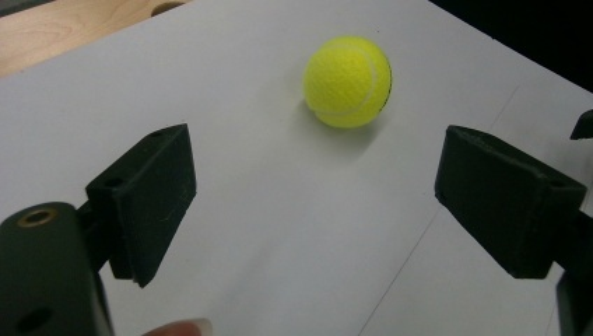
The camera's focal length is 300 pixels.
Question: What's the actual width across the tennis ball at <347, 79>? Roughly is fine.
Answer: 6 centimeters.

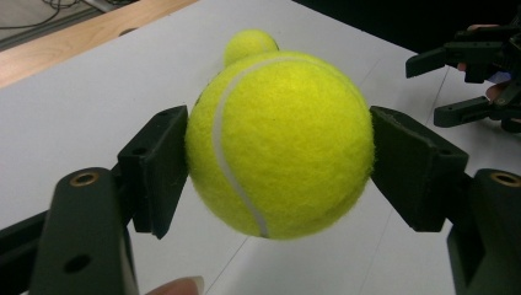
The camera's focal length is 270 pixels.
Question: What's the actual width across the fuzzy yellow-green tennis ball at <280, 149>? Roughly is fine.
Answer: 7 centimeters.

